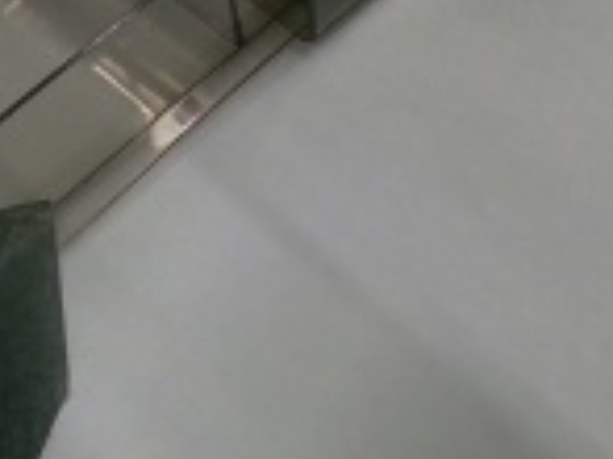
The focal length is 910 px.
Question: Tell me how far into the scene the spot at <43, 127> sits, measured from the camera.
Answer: 16.7 centimeters

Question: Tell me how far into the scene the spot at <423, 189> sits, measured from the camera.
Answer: 15.8 centimeters

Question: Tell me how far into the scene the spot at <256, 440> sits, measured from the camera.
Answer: 14.0 centimeters

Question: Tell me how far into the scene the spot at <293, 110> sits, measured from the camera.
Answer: 16.8 centimeters

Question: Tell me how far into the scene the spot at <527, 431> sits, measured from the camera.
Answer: 13.8 centimeters

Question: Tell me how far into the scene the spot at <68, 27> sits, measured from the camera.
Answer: 17.8 centimeters

